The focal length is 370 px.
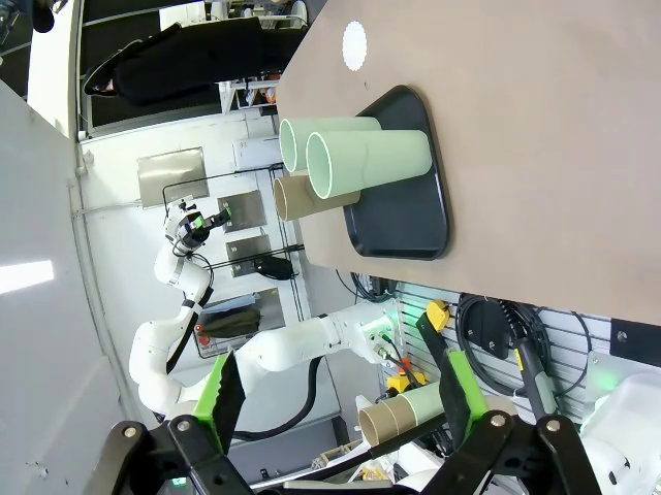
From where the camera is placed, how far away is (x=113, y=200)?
379.3 cm

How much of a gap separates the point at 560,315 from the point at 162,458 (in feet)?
1.876

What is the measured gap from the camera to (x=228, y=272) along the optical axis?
4229mm

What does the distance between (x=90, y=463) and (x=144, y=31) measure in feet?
15.098

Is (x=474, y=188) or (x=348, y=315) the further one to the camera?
(x=348, y=315)

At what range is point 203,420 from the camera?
102mm

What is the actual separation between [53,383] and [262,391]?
261.2 cm

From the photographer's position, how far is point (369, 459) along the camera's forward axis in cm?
62.9

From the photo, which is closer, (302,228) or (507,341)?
(507,341)

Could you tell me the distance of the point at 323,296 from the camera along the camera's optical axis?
158.73 inches

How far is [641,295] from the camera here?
0.250m

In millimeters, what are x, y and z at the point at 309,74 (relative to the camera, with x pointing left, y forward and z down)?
(55, 841, -447)

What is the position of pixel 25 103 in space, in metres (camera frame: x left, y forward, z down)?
(2.635, 2.237, -1.328)

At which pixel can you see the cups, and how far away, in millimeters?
[368,160], 452 millimeters

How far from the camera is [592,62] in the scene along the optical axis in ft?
0.789

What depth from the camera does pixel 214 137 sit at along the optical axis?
417.6 centimetres

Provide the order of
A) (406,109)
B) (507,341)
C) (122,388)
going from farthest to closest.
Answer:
(122,388), (507,341), (406,109)

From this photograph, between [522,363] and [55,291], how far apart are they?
3432 millimetres
